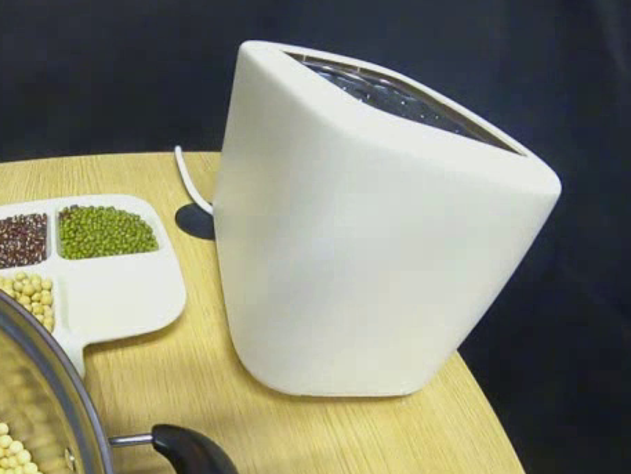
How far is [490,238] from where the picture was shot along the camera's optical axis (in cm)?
14.9

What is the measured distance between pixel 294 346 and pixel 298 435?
49 millimetres

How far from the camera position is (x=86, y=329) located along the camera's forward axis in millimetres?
179

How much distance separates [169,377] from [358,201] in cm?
12.3

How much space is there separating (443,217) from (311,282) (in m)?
0.052

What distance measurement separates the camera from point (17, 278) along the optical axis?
0.187m

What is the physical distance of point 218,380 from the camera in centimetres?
18.8

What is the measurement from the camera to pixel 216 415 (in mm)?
171

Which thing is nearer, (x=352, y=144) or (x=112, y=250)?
(x=352, y=144)

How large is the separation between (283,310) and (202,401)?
0.063m

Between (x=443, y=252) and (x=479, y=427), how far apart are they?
5.04 inches

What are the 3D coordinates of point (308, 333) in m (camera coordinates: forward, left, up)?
(0.163, 0.002, -0.040)

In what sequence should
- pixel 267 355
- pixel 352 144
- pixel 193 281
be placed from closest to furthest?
pixel 352 144 < pixel 267 355 < pixel 193 281

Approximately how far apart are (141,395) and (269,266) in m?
0.086

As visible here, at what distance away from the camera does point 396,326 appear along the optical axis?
168 mm

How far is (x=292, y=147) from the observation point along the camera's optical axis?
0.482ft

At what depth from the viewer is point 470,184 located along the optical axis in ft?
0.436

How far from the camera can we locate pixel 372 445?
18.1cm

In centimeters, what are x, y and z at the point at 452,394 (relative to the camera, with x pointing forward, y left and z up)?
(22.4, -8.1, -8.9)

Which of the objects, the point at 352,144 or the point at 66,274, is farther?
the point at 66,274

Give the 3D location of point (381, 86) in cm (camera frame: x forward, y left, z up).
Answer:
(25.7, -4.7, 10.3)

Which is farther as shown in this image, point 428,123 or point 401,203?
point 428,123

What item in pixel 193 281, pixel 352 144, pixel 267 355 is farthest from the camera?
pixel 193 281
